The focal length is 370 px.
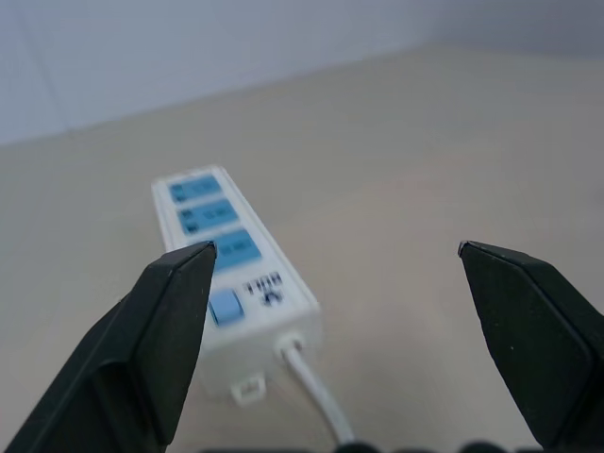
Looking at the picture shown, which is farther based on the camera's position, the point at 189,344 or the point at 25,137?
the point at 25,137

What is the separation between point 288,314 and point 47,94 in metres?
0.48

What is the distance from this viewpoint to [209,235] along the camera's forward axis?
207 mm

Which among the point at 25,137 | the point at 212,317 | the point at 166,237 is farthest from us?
the point at 25,137

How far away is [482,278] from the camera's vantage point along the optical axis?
0.303 ft

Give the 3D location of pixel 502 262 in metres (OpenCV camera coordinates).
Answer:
(0.045, 0.008, 0.083)

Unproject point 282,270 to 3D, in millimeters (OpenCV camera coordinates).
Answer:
(-10, 20, 180)

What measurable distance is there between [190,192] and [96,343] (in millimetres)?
199

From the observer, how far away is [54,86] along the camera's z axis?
45.9 centimetres

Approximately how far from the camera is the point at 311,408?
0.545 ft

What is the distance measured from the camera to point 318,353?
0.624 ft

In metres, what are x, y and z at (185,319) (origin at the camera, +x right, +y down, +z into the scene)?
(-0.025, 0.019, 0.079)

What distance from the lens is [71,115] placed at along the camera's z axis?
1.585 feet

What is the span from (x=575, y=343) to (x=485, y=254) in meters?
0.03

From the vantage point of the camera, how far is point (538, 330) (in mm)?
70

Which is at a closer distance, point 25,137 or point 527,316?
point 527,316

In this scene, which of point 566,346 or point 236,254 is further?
point 236,254

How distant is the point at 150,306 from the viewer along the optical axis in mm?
67

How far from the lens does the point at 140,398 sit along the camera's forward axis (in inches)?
2.48

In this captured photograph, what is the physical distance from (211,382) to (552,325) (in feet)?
0.44

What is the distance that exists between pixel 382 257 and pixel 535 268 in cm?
16.8

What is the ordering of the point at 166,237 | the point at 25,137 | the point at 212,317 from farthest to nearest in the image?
1. the point at 25,137
2. the point at 166,237
3. the point at 212,317

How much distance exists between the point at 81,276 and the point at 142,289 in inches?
8.41
